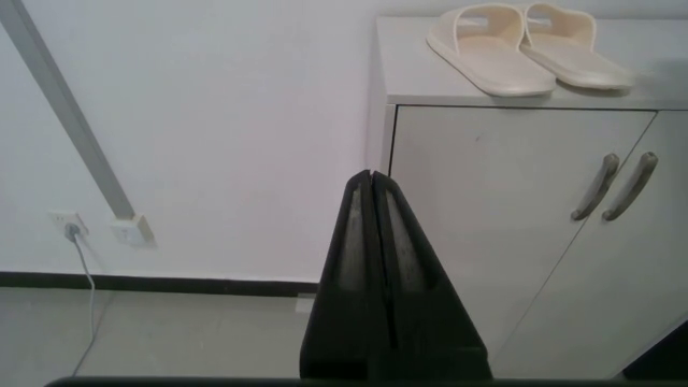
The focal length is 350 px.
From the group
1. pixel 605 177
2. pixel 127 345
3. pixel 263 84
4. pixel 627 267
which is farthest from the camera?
pixel 127 345

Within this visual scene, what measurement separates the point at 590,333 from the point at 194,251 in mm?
778

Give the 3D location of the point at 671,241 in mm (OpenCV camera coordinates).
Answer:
(393, 53, 414)

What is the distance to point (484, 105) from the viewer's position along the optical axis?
304mm

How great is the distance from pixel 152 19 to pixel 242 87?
0.152 metres

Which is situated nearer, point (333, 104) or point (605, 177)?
point (605, 177)

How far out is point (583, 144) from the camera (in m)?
0.331

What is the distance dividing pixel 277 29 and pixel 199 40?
0.120m

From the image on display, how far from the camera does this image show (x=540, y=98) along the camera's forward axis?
11.85 inches

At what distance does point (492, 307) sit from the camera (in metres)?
0.505

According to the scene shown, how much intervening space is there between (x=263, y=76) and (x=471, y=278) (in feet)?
1.405

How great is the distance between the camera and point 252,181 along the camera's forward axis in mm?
676

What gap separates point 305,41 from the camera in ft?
1.711

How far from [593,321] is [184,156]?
2.386 feet

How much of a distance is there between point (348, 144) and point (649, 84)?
15.90 inches

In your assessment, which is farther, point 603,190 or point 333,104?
point 333,104

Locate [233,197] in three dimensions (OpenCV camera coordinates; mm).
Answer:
(-216, 1, 702)

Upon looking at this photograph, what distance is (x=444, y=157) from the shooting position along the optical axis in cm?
33.7

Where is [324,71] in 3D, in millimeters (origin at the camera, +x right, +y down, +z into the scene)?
(-28, -194, 544)

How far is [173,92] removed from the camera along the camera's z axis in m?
0.571

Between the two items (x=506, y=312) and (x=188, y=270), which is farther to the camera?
(x=188, y=270)

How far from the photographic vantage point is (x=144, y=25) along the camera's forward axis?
20.02 inches

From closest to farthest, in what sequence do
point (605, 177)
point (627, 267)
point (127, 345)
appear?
1. point (605, 177)
2. point (627, 267)
3. point (127, 345)
